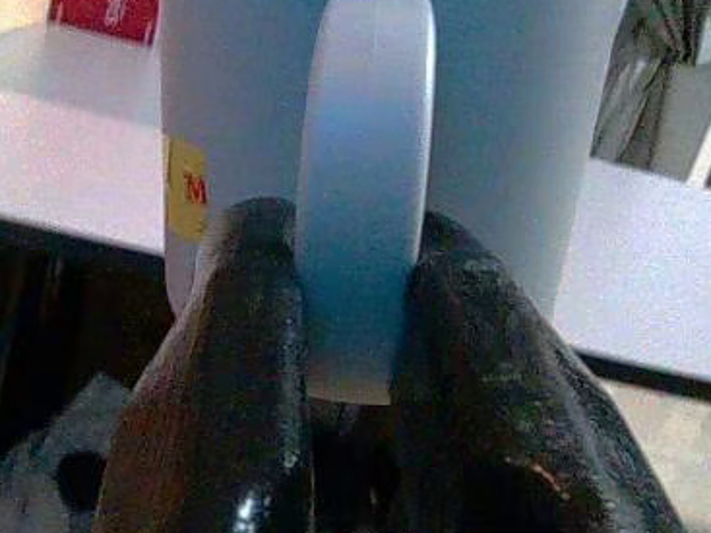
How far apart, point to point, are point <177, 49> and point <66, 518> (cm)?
80.0 cm
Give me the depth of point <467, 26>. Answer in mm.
100 mm
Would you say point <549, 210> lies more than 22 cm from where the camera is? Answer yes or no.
no
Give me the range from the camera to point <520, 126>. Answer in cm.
11.2 cm
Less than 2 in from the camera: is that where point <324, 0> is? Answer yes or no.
no
